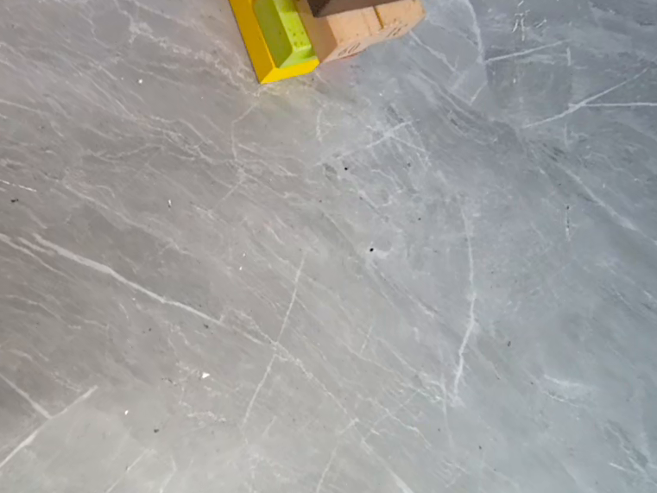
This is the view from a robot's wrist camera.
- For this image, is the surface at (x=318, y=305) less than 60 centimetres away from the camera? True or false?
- true
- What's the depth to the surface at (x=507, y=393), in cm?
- 31.8 centimetres
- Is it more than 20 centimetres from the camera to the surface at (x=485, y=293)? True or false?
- true
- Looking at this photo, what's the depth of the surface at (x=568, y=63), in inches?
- 15.8 inches
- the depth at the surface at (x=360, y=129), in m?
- 0.307 metres
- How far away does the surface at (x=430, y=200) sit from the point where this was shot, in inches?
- 12.6 inches
